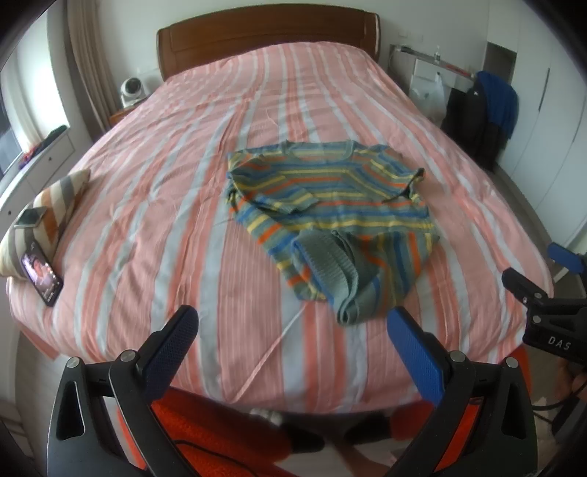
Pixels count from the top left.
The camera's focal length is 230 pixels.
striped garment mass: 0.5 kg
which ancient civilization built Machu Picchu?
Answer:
Machu Picchu was built by the Inca.
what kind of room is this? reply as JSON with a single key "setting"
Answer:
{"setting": "bedroom"}
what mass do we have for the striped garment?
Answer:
0.5 kg
Estimate how far from the lens the sweater at (330,219) is.
Answer:
Roughly 343 millimetres
How far away does the spot at (465,109) sit from the point where this was shot?
Answer:
Roughly 1188 millimetres
Of the bed at (184,183) and the spot at (471,275), which is a longer way from the camera?
Answer:
The bed at (184,183)
Range to the spot at (153,78)?
Answer:
Roughly 1311 millimetres
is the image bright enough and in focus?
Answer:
Yes, the scene is evenly lit and mostly sharp.
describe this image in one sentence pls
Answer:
A bed with a striped cover has a striped long-sleeved garment laid out on it, with black robot grippers visible at the edges of the view.
